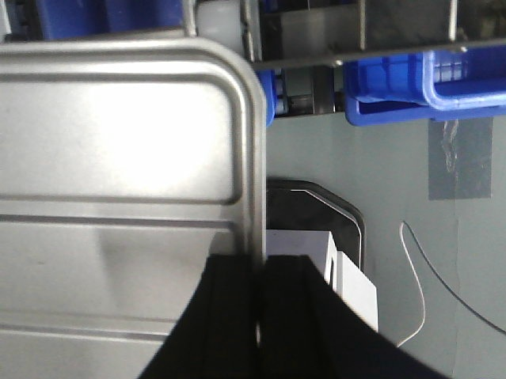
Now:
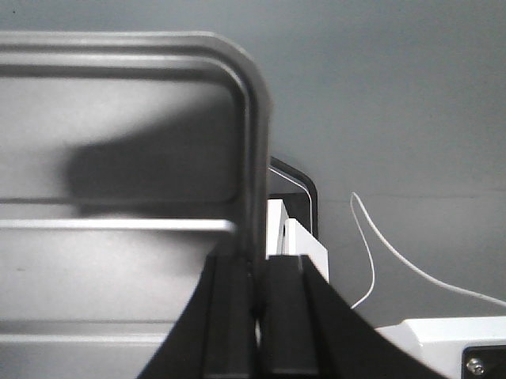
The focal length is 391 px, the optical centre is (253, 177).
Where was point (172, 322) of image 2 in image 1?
hidden
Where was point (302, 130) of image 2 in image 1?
[354, 162]
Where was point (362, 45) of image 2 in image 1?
hidden
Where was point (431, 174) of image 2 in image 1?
[493, 216]
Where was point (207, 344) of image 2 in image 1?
on the gripper
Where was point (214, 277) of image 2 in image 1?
on the gripper
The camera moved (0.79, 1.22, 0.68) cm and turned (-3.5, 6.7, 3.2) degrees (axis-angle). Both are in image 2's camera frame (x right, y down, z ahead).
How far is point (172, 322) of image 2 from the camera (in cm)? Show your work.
Match in image 1: hidden, so can't triangulate
Depth by eye ≈ 16.2 cm
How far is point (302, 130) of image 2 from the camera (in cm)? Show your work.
Match in image 1: (354, 162)
Lens distortion: small
Corrected for the turn = (354, 162) rotated by (3.5, -6.7, -3.2) degrees = (305, 134)
Parallax in y = 134 - 130 = 4 px, too small to triangulate
Depth by eye ≈ 96.2 cm
